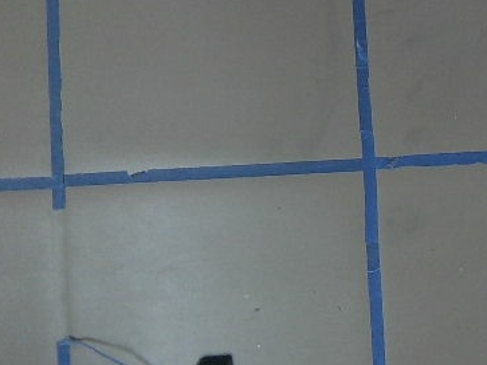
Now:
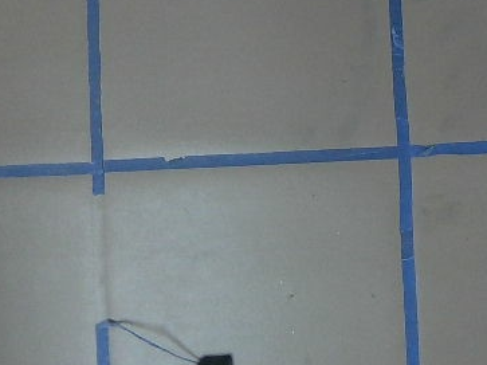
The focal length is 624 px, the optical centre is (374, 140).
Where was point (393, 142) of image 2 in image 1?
[358, 155]
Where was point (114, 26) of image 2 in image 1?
[75, 38]
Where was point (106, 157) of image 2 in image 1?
[67, 171]
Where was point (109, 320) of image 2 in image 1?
[70, 337]
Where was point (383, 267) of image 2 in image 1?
[349, 279]
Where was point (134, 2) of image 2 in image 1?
[96, 14]
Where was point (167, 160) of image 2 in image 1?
[129, 174]
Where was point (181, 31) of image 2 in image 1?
[144, 44]
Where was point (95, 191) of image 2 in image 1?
[56, 205]
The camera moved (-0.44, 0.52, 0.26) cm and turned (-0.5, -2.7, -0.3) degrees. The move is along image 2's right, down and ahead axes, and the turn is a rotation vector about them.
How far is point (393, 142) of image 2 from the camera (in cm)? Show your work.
In image 1: (358, 155)
Lens distortion: small
With the camera's turn undone = (358, 155) rotated by (0.5, 2.7, 0.3) degrees = (387, 150)
Shift in y = 150 − 142 = 8 px, too small to triangulate
Depth ≈ 49.4 cm
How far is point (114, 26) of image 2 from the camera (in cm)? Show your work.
In image 1: (75, 38)
Lens distortion: small
With the camera's turn undone = (75, 38) rotated by (0.5, 2.7, 0.3) degrees = (111, 33)
Shift in y = 33 − 26 = 7 px, too small to triangulate
Depth ≈ 50.3 cm
